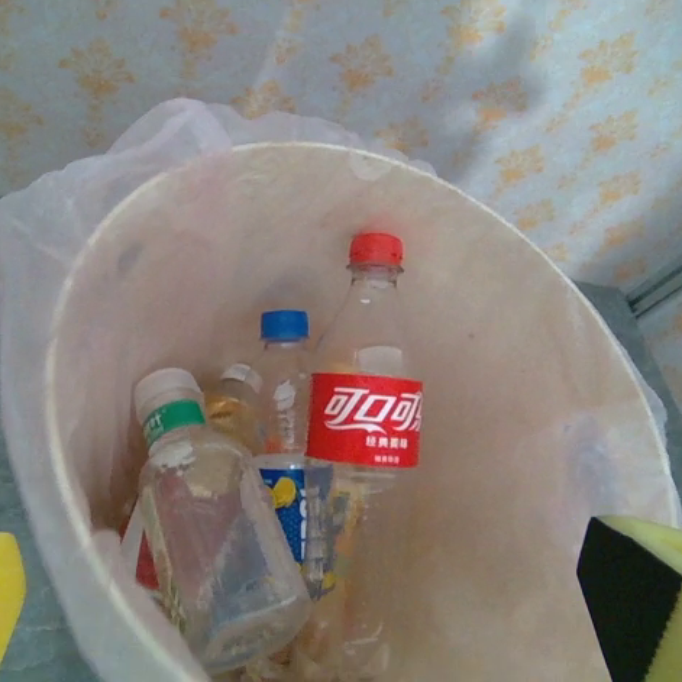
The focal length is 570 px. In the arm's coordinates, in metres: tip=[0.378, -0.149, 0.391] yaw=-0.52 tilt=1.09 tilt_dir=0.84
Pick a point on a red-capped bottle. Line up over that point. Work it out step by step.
Red-capped bottle: at (367, 422)
Where the gripper would land: (188, 619)
Gap right in the picture ≈ 0.092 m
Gap up in the picture ≈ 0.101 m
Picture right, in the arm's axes = (cos(yaw), sin(yaw)) = (cos(-0.52), sin(-0.52)) = (0.868, -0.497)
Picture up, in the arm's axes = (-sin(yaw), cos(yaw)) = (0.497, 0.868)
Move = gap right × picture right + gap up × picture up = 0.092 × (0.868, -0.497) + 0.101 × (0.497, 0.868) = (0.130, 0.042) m
Target = tip + move = (0.378, -0.149) + (0.130, 0.042) = (0.508, -0.107) m
Length of the move = √(0.130² + 0.042²) = 0.137 m
Already lined up (within 0.02 m)? 0.137 ≥ 0.02, so no
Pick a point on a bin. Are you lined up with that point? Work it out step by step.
Bin: at (516, 306)
Where the gripper would land: (188, 619)
Gap right in the picture ≈ 0.168 m
Gap up in the picture ≈ 0.165 m
Picture right, in the arm's axes = (cos(yaw), sin(yaw)) = (cos(-0.52), sin(-0.52)) = (0.868, -0.497)
Picture up, in the arm's axes = (-sin(yaw), cos(yaw)) = (0.497, 0.868)
Move = gap right × picture right + gap up × picture up = 0.168 × (0.868, -0.497) + 0.165 × (0.497, 0.868) = (0.228, 0.060) m
Target = tip + move = (0.378, -0.149) + (0.228, 0.060) = (0.606, -0.089) m
Length of the move = √(0.228² + 0.060²) = 0.236 m
Lined up (within 0.02 m)? 0.236 ≥ 0.02, so no
